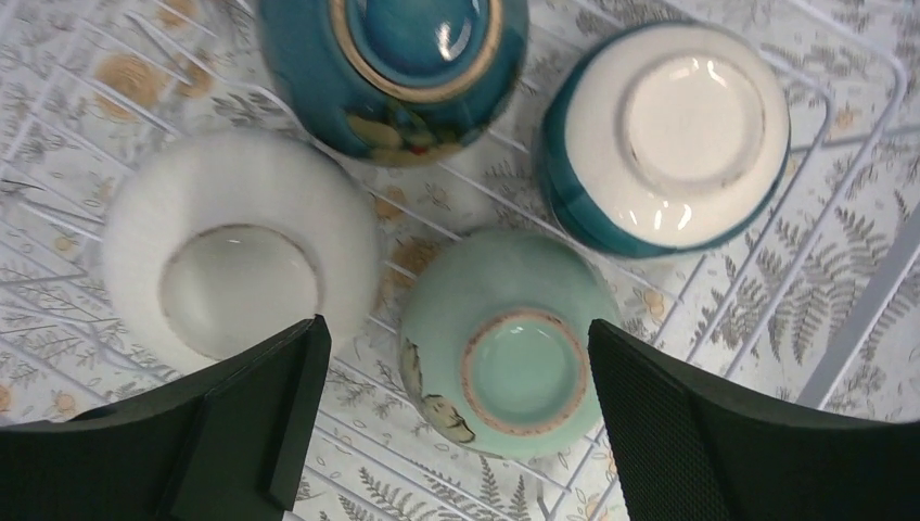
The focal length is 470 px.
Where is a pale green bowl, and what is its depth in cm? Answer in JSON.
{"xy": [509, 297], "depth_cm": 19.3}
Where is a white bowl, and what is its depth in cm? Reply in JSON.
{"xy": [241, 244], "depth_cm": 16.2}
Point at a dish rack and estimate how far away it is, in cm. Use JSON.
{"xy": [132, 73], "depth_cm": 27.8}
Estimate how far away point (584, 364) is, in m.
0.187
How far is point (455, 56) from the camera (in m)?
0.169
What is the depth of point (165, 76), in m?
0.278
